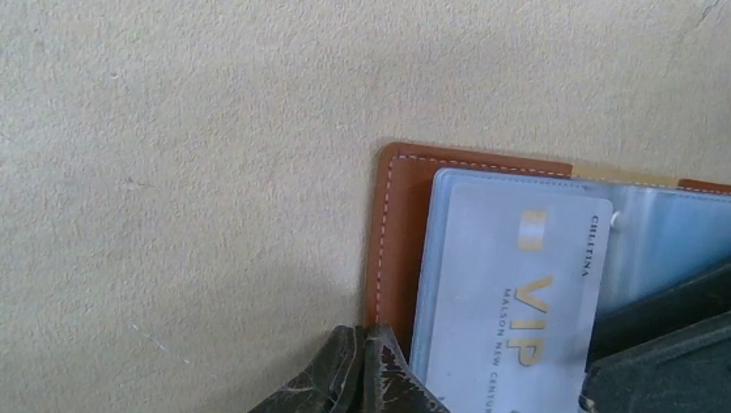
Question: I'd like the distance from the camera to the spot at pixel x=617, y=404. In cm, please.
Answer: 13.8

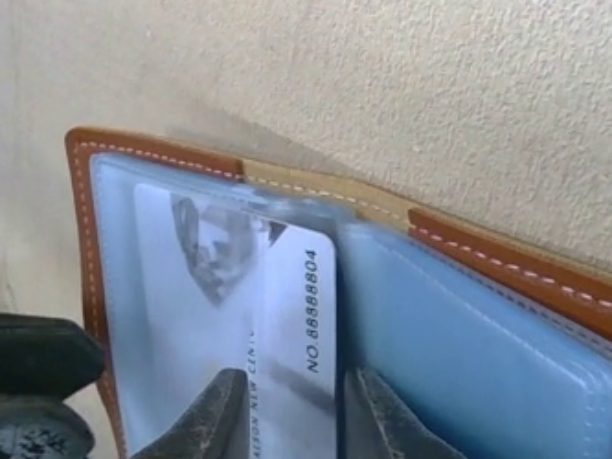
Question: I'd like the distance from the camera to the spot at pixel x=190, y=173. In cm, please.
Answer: 16.7

